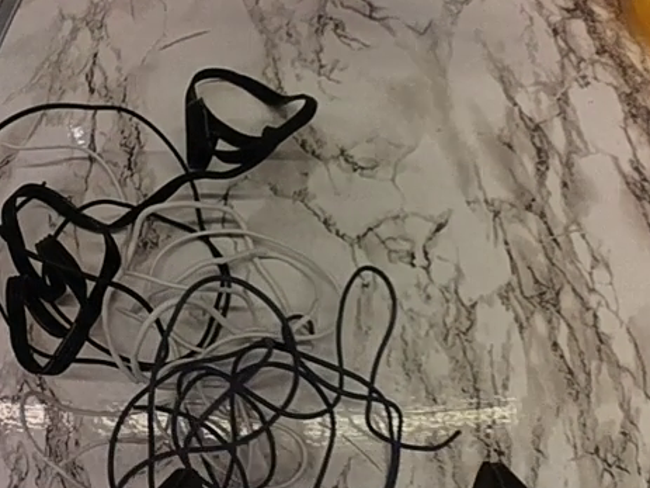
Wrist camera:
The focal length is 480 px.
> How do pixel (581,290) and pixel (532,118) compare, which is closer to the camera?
pixel (581,290)
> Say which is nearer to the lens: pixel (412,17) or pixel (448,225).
pixel (448,225)
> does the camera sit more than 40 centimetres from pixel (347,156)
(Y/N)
N
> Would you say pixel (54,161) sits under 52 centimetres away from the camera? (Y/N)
Y
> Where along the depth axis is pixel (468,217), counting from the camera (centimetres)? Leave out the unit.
21.8
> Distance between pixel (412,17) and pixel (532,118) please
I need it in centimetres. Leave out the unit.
9.2
